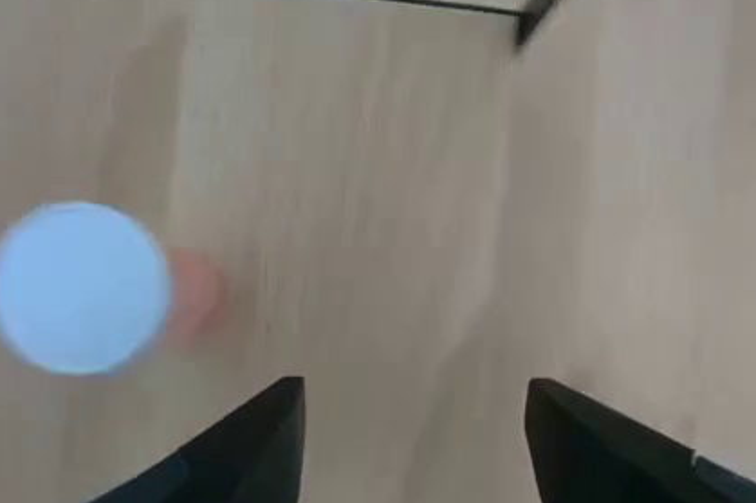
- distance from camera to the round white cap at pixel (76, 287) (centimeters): 8.9
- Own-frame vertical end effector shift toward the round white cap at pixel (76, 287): up
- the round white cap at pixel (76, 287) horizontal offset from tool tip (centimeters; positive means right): -5.5
